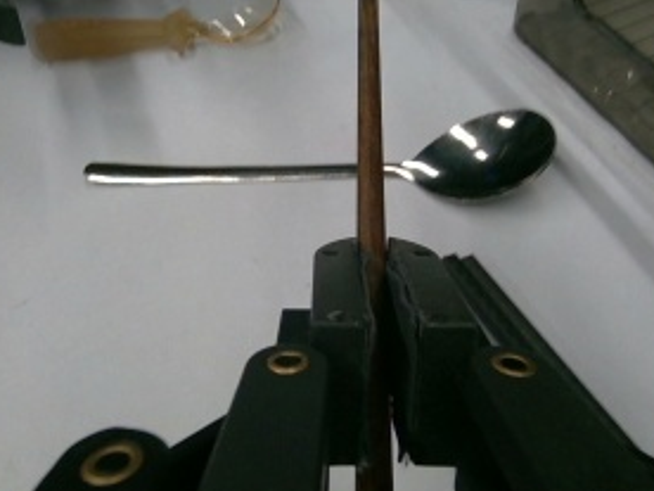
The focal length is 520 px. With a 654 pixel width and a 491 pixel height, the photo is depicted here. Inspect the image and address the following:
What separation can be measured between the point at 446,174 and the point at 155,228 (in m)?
0.11

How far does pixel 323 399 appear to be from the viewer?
6.1 centimetres

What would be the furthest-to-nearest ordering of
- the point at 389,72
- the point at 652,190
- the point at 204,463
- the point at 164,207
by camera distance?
the point at 389,72, the point at 164,207, the point at 652,190, the point at 204,463

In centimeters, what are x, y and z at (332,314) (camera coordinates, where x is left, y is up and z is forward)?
(-0.1, -1.0, 7.5)

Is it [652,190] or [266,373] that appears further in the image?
[652,190]

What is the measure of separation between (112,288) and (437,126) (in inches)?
5.53

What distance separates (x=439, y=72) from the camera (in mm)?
226

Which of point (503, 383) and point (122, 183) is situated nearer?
point (503, 383)

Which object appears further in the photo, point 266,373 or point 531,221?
point 531,221

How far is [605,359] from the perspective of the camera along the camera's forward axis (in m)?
0.15

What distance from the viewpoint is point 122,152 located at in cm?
22.4

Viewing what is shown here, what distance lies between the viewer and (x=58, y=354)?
176mm

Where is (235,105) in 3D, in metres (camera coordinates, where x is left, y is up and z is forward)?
(0.041, 0.063, 0.231)

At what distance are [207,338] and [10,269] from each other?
0.09 meters

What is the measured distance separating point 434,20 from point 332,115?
0.246 ft

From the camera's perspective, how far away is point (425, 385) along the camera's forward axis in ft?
0.24

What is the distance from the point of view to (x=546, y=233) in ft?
0.58

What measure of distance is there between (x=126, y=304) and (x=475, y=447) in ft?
0.48

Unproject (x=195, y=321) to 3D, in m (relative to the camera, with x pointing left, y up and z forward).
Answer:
(0.045, -0.026, 0.177)

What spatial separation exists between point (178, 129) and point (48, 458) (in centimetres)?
13.8

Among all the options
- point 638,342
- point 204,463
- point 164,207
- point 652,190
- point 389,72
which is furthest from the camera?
point 389,72

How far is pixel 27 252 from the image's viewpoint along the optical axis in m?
0.20

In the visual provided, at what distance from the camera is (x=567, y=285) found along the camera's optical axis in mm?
167
